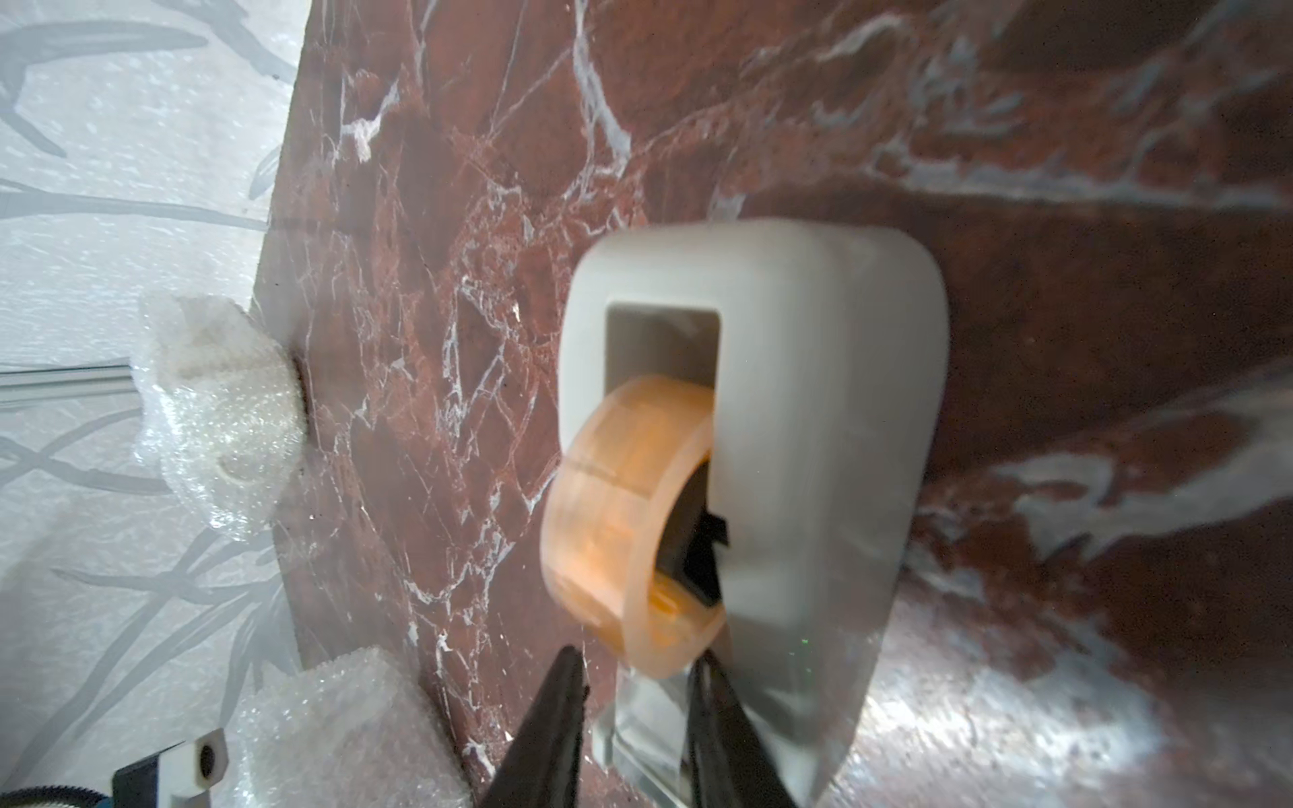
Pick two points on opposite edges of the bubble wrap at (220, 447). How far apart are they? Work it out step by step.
Physical span ≈ 20.4 cm
Edge pixels: (213, 296), (224, 532)
Span in pixels = sqrt((224 - 213)^2 + (532 - 296)^2) = 236 px
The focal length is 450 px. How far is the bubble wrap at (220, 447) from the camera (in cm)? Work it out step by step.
Depth = focal length * physical span / span in pixels = 450 * 20.4 / 236 = 38.9 cm
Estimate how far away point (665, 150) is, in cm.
12.1
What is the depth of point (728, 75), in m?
0.106
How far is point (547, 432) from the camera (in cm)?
17.6
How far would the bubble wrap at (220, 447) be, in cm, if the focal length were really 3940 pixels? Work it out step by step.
Depth = focal length * physical span / span in pixels = 3940 * 20.4 / 236 = 340.6 cm
